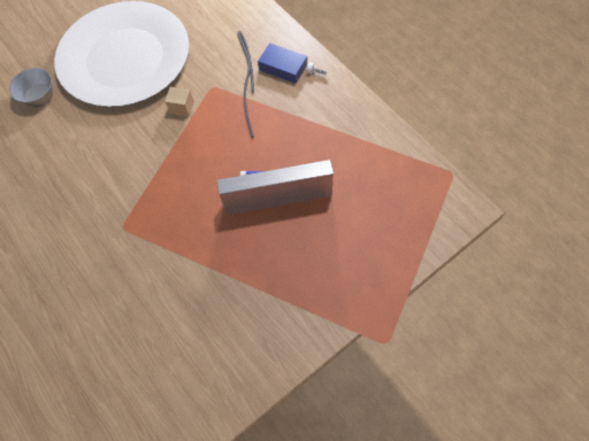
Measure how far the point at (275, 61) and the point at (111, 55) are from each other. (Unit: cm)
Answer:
32.2
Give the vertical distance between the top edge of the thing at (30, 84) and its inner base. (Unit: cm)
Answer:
2.9
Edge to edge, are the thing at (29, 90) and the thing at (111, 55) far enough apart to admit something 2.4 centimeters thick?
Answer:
Nope
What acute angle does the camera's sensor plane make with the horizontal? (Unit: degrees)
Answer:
24
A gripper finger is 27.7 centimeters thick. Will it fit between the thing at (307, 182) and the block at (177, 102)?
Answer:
Nope
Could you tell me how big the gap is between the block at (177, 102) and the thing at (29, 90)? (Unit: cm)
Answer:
21.7
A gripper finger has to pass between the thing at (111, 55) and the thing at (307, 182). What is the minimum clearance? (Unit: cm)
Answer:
24.9
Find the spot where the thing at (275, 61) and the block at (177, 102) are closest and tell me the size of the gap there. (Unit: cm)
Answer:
13.5
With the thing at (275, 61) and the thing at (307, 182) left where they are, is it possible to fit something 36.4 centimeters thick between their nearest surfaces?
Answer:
Nope
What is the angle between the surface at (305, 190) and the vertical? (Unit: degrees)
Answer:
0
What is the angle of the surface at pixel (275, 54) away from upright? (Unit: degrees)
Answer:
90
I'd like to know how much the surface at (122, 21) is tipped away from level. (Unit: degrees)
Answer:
18
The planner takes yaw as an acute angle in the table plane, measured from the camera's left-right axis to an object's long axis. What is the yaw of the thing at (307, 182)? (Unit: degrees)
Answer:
10
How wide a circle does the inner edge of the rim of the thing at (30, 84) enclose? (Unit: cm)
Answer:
7.3
